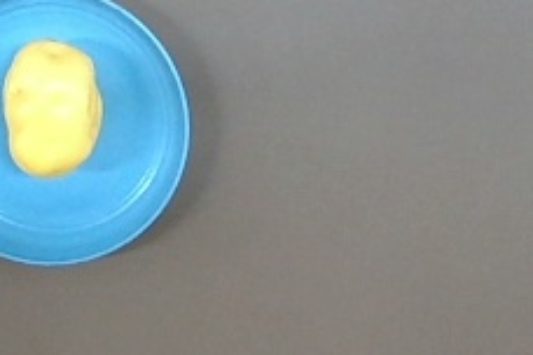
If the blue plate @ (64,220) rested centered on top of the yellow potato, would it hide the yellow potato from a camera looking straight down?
yes
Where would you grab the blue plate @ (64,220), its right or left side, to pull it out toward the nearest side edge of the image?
left
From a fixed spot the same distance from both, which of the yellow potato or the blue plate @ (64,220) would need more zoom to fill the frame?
the yellow potato
